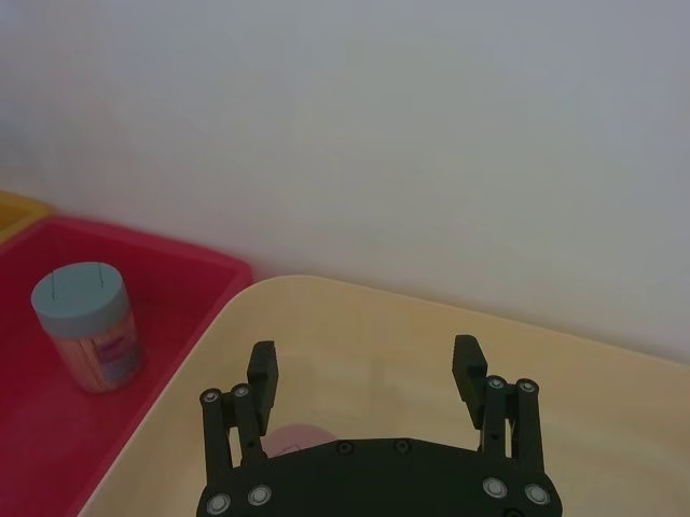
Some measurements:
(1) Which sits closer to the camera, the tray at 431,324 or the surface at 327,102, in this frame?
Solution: The surface at 327,102.
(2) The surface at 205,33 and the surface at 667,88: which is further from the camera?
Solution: The surface at 205,33.
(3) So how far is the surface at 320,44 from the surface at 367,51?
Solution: Roughly 2.4 cm.
